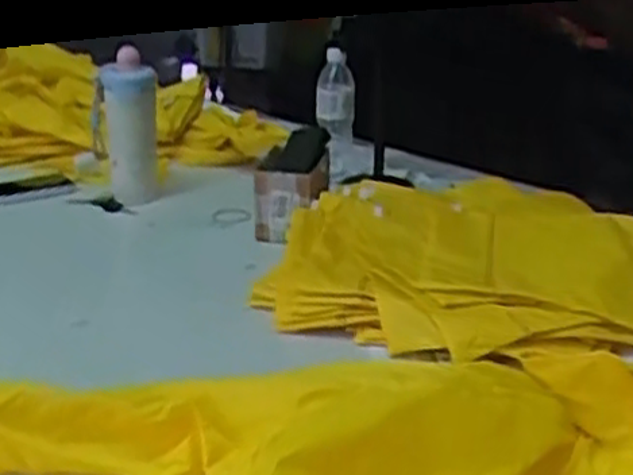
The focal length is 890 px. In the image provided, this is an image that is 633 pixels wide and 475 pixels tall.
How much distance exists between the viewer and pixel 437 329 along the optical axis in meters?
0.943

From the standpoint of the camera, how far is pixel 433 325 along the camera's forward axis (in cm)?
94.1

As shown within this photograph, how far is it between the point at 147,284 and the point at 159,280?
0.87 inches

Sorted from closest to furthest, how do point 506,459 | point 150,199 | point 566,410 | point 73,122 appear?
point 506,459
point 566,410
point 150,199
point 73,122

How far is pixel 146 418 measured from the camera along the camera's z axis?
28.90 inches

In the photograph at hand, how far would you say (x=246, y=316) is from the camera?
120.9cm

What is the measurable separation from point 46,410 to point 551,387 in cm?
43.3

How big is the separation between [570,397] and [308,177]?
21.56 inches

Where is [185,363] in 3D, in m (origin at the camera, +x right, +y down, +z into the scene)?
(-0.187, 0.180, 1.281)

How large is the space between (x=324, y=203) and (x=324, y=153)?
165 millimetres

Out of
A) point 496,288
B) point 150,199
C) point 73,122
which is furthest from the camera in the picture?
point 73,122

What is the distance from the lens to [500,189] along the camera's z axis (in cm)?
131.9

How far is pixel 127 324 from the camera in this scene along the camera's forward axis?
1.306 m

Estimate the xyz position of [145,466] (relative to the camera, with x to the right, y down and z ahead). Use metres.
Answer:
(-0.138, 0.184, 0.724)

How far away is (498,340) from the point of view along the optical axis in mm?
937

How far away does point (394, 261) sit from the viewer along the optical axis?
1.102 meters

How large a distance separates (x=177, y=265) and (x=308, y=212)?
255 mm

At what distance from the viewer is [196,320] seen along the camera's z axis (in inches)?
50.02

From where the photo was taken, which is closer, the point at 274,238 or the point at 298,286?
the point at 298,286

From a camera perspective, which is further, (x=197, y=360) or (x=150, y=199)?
(x=150, y=199)

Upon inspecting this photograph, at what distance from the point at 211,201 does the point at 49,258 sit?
260 millimetres

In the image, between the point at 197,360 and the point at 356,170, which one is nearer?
the point at 197,360

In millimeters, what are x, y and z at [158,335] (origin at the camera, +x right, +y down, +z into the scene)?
(-227, 141, 1292)
